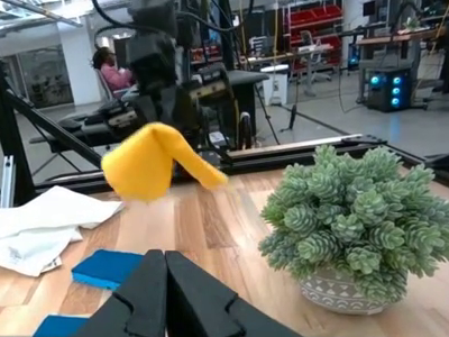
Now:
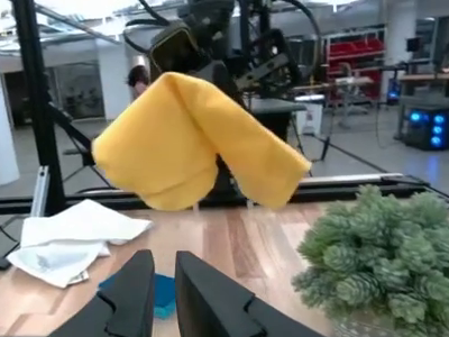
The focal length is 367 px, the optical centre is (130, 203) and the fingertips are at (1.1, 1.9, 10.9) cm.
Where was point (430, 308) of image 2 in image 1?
[384, 258]
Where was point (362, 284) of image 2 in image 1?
[321, 242]
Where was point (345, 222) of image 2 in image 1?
[303, 184]
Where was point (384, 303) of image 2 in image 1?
[343, 258]
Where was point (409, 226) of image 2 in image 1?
[361, 181]
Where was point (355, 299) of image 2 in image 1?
[315, 257]
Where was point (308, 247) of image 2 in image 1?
[270, 211]
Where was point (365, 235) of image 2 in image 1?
[322, 194]
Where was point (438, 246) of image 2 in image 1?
[389, 198]
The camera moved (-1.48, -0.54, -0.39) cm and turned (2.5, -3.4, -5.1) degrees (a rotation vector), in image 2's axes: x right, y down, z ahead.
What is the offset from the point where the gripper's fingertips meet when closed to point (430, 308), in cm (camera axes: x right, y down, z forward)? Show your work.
Match in image 1: (384, 258)
Lens distortion: small
Without the rotation = (384, 258) rotated by (-2.5, 3.4, 5.1) degrees = (413, 302)
Disparity in x = 413 - 430 = -17 px
Pixels from centre = 413 - 130 = 283 px
Depth = (focal length × move right - pixels from centre × move ahead) / disparity = (367 × (-1.48) - 283 × (-0.39)) / (-17) = (-543.16 - (-110.37)) / (-17) = -432.79 / (-17) = 25.5 cm
Right of the camera ≈ 21.1 cm
Down from the camera ≈ 7.4 cm
From the fingertips = (right, down, depth) - fingertips = (21.1, 7.4, 25.5) - (1.1, 1.9, 10.9) = (20.0, 5.5, 14.6) cm
Would the fingertips close on that exact spot? no
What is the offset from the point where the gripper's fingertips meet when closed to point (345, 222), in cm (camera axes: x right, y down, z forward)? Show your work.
Match in image 1: (303, 184)
Lens distortion: small, but there's too little parallax to triangulate reliably
Depth by eye ≈ 30.7 cm
Right of the camera ≈ 18.1 cm
Down from the camera ≈ 1.7 cm
From the fingertips = (right, down, depth) - fingertips = (18.1, 1.7, 30.7) - (1.1, 1.9, 10.9) = (17.0, -0.2, 19.8) cm
Would the fingertips close on that exact spot? no
